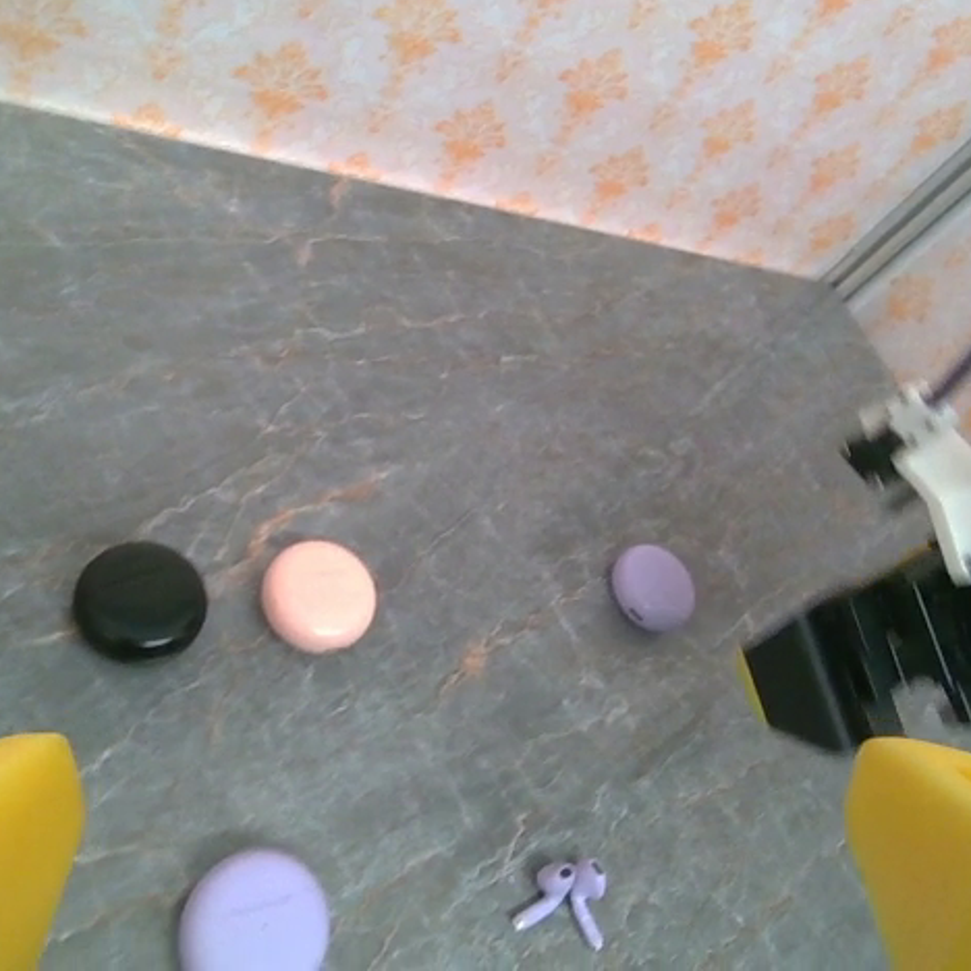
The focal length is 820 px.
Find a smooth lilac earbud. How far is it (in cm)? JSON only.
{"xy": [557, 876], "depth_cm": 33.3}
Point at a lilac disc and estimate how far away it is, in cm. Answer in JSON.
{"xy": [258, 913], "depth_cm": 26.7}
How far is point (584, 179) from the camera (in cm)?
65.4
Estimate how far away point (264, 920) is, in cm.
26.7
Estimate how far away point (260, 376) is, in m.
0.42
